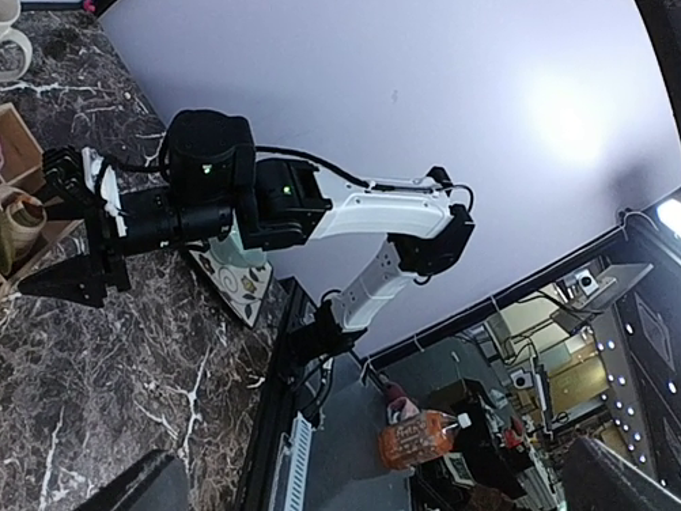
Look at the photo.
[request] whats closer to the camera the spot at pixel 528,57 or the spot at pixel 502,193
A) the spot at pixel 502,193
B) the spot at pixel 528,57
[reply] B)
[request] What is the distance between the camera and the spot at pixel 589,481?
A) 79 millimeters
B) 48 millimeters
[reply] A)
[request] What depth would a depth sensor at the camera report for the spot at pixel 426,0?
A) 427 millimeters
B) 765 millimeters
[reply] B)
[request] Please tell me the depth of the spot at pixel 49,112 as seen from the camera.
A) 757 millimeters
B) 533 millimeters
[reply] B)
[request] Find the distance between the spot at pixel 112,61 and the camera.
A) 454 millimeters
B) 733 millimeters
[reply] B)
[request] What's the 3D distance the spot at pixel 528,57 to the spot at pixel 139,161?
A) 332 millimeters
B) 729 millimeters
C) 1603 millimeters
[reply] B)
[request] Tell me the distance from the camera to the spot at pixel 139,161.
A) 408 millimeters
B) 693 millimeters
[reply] B)
